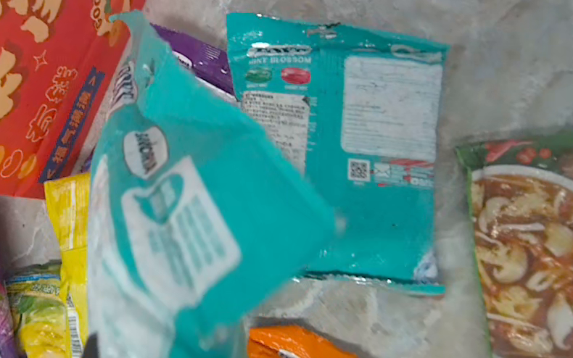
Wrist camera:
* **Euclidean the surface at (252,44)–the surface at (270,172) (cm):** 26.9
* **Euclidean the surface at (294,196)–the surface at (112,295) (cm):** 3.0
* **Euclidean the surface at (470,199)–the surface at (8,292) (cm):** 34.4
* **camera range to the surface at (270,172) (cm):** 7.8
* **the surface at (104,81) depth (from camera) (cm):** 38.0
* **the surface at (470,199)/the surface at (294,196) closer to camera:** surface at (294,196)
